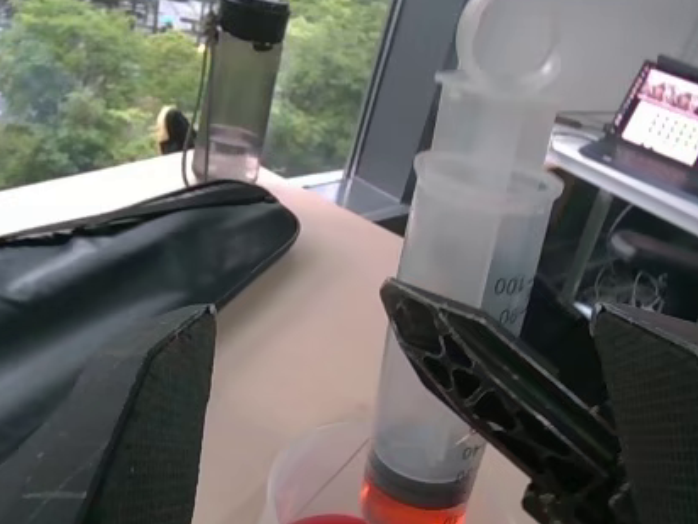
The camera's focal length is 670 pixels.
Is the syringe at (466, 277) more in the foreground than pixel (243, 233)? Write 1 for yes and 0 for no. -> 1
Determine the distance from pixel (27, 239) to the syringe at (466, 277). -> about 342 mm
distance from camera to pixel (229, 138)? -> about 612 mm
